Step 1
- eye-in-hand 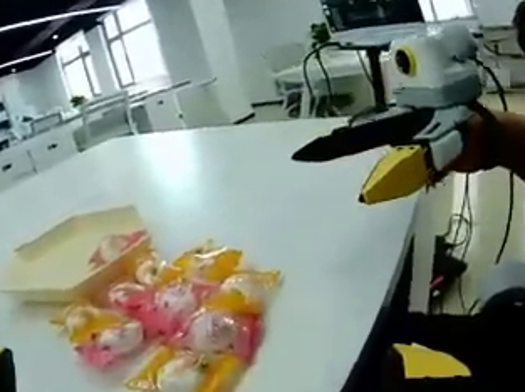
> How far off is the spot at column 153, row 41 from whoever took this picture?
471.0cm
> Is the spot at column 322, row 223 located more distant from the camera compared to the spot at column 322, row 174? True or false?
False
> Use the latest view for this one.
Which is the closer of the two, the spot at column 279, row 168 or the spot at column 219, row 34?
The spot at column 279, row 168
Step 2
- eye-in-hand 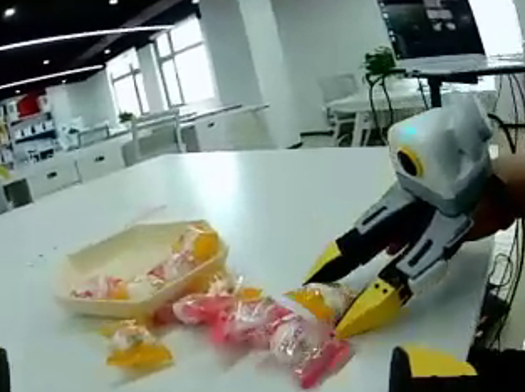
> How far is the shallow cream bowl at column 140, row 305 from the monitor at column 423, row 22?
98.5cm
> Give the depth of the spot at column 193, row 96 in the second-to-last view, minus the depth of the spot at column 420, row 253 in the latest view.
346.1cm
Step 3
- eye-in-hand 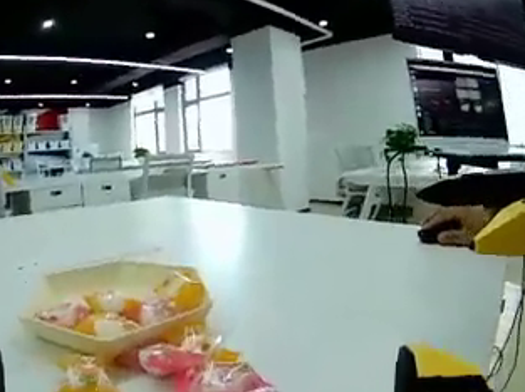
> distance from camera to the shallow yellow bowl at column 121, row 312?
32.0cm
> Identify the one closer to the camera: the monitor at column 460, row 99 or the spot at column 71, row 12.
The monitor at column 460, row 99
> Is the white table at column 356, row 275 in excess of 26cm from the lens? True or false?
True
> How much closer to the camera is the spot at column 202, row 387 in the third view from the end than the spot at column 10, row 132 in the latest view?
438.8cm
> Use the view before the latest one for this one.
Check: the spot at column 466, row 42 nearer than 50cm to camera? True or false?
False
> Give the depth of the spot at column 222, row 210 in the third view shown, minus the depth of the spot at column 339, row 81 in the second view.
-253.8cm
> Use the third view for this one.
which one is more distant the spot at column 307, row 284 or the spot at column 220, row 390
The spot at column 307, row 284
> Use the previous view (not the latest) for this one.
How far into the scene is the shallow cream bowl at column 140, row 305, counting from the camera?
29.4cm
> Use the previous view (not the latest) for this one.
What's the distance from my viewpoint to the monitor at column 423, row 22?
84.5cm
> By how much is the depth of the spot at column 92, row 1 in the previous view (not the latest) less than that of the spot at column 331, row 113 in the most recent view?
130.3cm
